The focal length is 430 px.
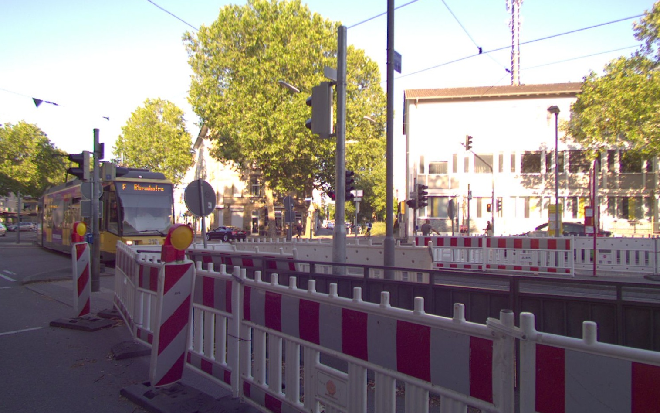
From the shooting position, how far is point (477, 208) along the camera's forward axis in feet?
125

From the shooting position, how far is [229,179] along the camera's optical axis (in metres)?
53.3

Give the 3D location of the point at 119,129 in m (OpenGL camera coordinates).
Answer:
(-29.83, 10.64, -60.58)

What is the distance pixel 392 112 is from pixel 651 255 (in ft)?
34.1

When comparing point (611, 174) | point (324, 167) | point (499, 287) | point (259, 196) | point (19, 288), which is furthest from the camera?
point (259, 196)

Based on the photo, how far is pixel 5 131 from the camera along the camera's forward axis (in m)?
62.3

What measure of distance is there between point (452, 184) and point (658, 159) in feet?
51.6

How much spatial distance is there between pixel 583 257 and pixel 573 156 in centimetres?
2817

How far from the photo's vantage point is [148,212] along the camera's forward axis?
639 inches

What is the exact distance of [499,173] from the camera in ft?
123

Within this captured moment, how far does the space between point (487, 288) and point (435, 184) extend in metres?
28.7

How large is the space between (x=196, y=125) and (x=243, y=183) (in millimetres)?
16299

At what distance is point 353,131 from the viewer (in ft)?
148

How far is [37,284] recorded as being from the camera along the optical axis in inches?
391

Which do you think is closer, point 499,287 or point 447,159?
point 499,287

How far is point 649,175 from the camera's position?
35873mm

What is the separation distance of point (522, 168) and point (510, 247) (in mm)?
31101

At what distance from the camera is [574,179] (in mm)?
36643

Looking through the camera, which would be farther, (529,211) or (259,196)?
(259,196)

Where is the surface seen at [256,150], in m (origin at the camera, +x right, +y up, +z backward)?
(-6.01, 4.44, -35.38)

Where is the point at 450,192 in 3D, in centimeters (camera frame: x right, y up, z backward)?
(1034, 115, -3793)

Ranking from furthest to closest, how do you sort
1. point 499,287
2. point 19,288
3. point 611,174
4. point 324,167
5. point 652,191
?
1. point 324,167
2. point 611,174
3. point 652,191
4. point 499,287
5. point 19,288
